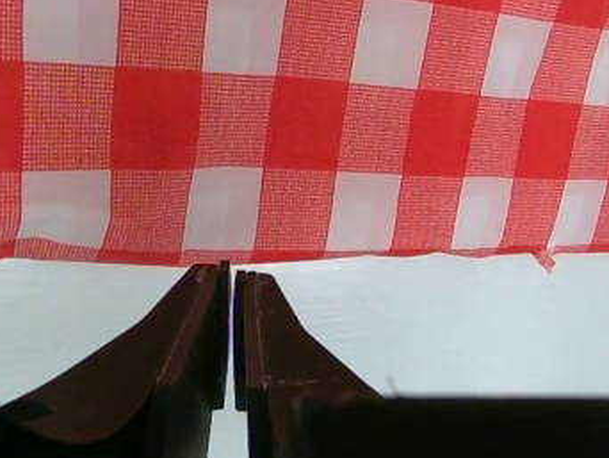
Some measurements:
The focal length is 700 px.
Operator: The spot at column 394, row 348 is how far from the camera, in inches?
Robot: Looks like 13.3 in.
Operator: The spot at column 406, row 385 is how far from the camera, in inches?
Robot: Looks like 14.0 in.
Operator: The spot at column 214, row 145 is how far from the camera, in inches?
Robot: Looks like 9.4 in.
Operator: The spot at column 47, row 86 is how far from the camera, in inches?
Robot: Looks like 8.1 in.
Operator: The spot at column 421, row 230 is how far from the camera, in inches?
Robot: Looks like 11.3 in.
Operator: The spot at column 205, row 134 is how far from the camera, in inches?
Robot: Looks like 9.3 in.
